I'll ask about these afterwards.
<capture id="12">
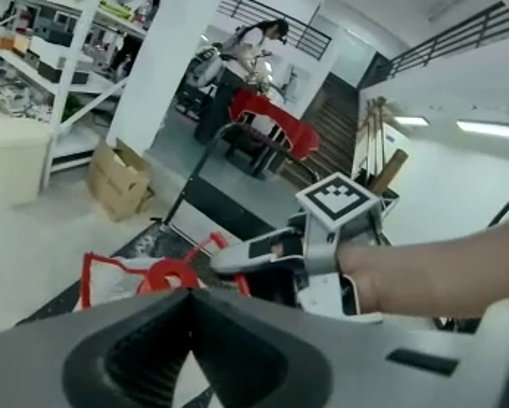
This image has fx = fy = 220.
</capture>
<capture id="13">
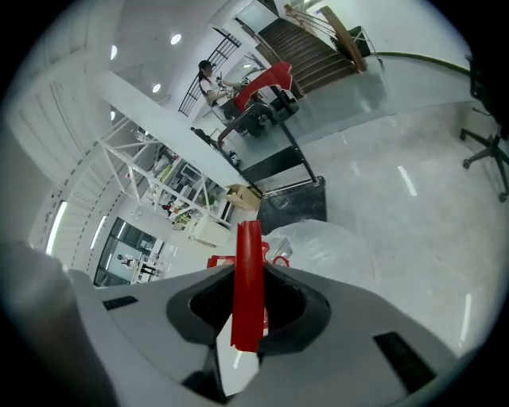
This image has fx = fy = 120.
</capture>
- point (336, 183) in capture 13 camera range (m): 0.886
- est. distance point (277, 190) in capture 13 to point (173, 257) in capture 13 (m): 3.582
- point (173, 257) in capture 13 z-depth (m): 3.014
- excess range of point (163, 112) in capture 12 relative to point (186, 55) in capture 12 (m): 0.193
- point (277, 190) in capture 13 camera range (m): 1.073
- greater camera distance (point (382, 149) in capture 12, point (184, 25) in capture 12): point (382, 149) in capture 12
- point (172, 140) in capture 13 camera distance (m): 1.113
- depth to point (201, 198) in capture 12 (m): 1.007
